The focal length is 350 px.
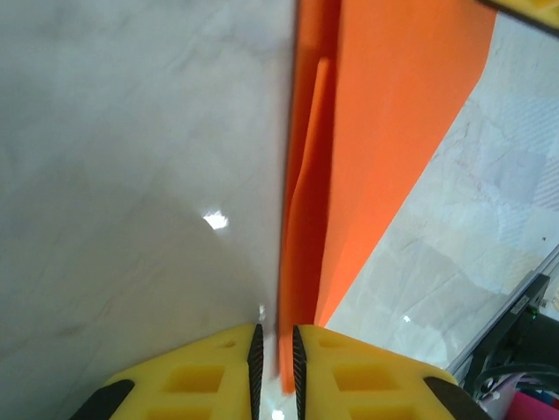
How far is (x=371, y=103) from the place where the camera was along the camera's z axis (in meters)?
0.095

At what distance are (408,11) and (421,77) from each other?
21mm

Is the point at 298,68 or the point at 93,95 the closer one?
the point at 93,95

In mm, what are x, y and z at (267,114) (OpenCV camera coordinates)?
(-3, -20, 73)

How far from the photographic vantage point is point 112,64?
51 mm

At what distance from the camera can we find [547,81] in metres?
0.196

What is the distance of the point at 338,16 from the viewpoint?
76mm

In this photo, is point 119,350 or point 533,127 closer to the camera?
point 119,350

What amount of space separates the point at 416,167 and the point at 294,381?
0.084 metres

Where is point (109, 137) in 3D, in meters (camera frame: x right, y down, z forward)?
(-0.027, -0.011, 0.053)

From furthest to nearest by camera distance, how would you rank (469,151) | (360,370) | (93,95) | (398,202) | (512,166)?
(512,166)
(469,151)
(398,202)
(360,370)
(93,95)

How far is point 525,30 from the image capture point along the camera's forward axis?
15.2 cm

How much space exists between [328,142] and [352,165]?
0.55 inches

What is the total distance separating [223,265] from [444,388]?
0.159ft

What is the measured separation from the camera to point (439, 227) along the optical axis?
0.157 meters

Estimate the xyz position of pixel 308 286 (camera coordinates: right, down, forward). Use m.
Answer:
(0.008, 0.022, 0.100)

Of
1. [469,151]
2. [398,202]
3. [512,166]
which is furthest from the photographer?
[512,166]

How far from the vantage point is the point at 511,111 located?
173 mm

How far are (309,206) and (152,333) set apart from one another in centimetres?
4.7

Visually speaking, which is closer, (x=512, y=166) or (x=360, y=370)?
(x=360, y=370)

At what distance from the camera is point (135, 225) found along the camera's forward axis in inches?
2.39

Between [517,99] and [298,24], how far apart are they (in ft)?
0.504

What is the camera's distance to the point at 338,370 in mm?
69
